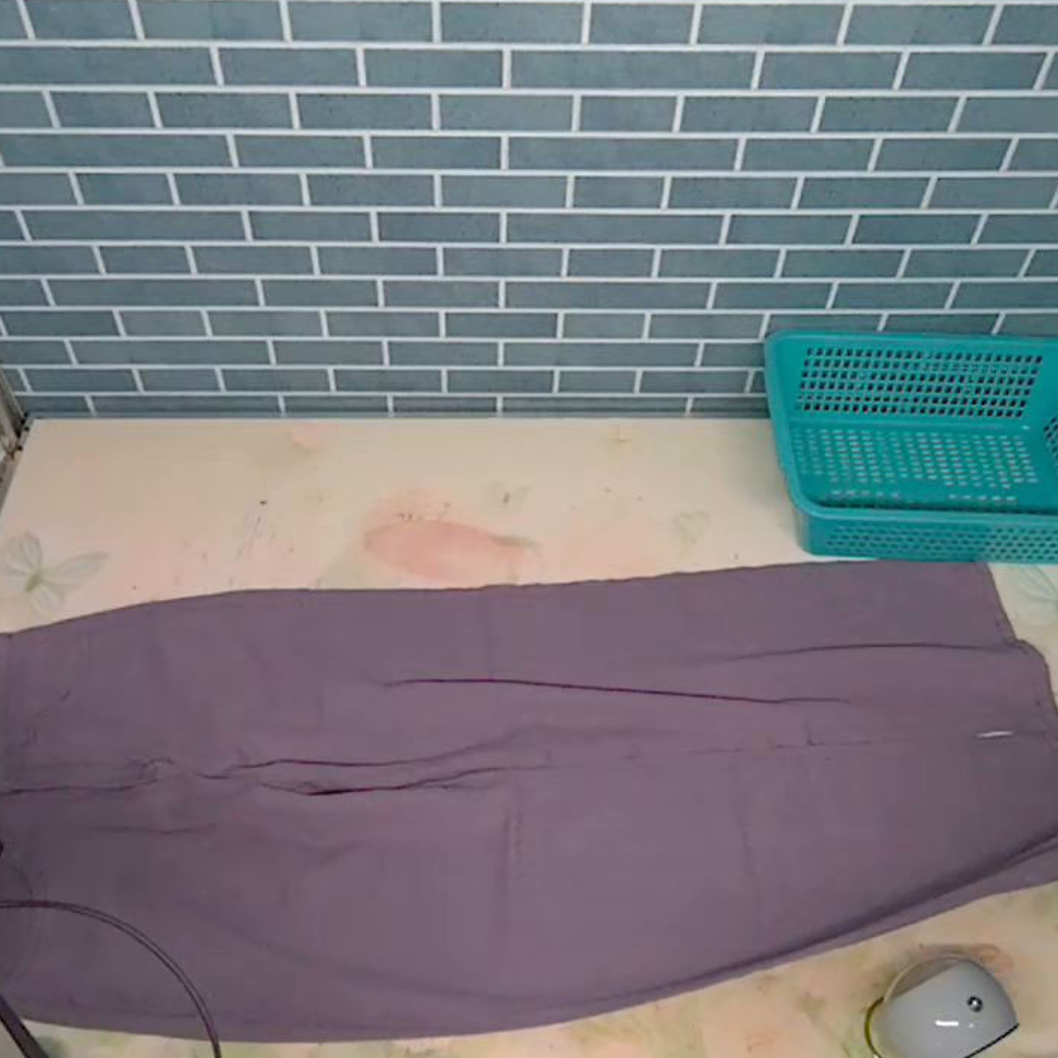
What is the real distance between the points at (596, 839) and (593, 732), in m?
0.10
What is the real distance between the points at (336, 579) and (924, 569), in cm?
58.3
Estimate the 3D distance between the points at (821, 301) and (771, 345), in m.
0.07
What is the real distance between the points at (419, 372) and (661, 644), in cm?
40.6
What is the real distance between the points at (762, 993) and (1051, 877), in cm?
23.3
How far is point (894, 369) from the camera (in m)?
1.19
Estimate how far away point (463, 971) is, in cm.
85.1
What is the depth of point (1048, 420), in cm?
119.8
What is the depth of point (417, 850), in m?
0.93
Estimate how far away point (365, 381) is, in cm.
123.9
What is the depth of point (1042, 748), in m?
0.97
